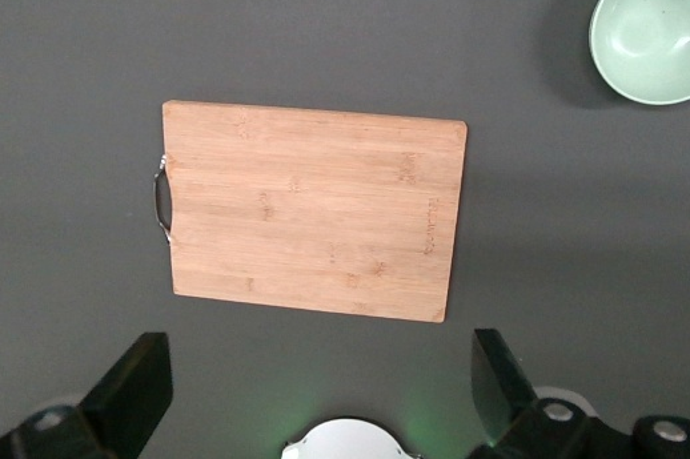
Question: the board broader than 700 mm
Answer yes or no.
Answer: no

Question: I'd like the distance from the camera to the board. Give it in millimeters.
Answer: Somewhere near 580 mm.

